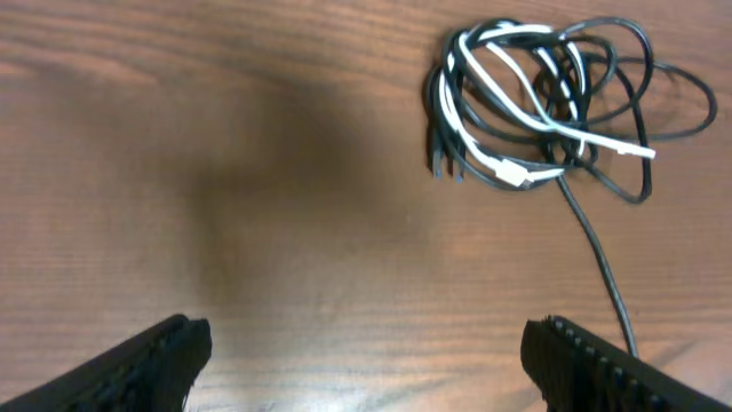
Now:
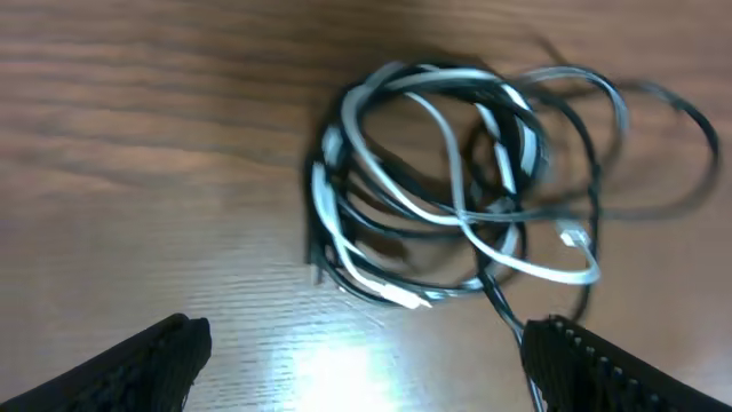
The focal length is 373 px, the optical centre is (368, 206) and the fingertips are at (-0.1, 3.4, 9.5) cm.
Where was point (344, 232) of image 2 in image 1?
[464, 128]
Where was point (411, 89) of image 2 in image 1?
[494, 41]
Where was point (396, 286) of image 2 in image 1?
[510, 161]
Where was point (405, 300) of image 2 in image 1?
[513, 177]
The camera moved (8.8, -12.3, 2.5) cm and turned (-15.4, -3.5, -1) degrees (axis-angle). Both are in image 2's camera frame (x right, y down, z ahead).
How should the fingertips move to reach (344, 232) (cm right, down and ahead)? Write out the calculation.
Match in image 1: (464, 128)
Lens distortion: small
With the camera's turn undone = (464, 128) rotated by (15.4, 3.5, 1) degrees = (502, 14)
Disparity in y = 14 - 232 = -218 px
Pixels from centre = 14 - 206 = -192 px
Depth = (focal length * move down - pixels from centre * move ahead) / disparity = (373 * (-12.3) - (-192) * 2.5) / (-218) = (-4587.9 - (-480)) / (-218) = -4107.9 / (-218) = 18.8 cm
Right of the camera = (x - centre x) * depth / focal length = (344 - 368) * 18.8 / 373 = -1.2 cm
Down from the camera = (y - centre y) * depth / focal length = (232 - 206) * 18.8 / 373 = 1.3 cm
From the fingertips = (right, down, depth) - fingertips = (-1.2, 1.3, 18.8) - (-0.1, 3.4, 9.5) = (-1.1, -2.1, 9.3) cm
If I closed now, would that point be between the fingertips? no
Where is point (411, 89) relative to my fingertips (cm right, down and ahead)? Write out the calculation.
Match in image 1: (494, 41)
Lens distortion: small
With the camera's turn undone = (494, 41) rotated by (15.4, 3.5, 1) degrees = (551, -103)
Disparity in y = -103 - 89 = -192 px
Pixels from centre = -103 - 206 = -309 px
Depth = (focal length * move down - pixels from centre * move ahead) / disparity = (373 * (-12.3) - (-309) * 2.5) / (-192) = (-4587.9 - (-772.5)) / (-192) = -3815.4 / (-192) = 19.9 cm
Right of the camera = (x - centre x) * depth / focal length = (411 - 368) * 19.9 / 373 = 2.3 cm
Down from the camera = (y - centre y) * depth / focal length = (89 - 206) * 19.9 / 373 = -6.2 cm
From the fingertips = (right, down, depth) - fingertips = (2.3, -6.2, 19.9) - (-0.1, 3.4, 9.5) = (2.4, -9.6, 10.4) cm
If I closed now, would that point be between the fingertips? no
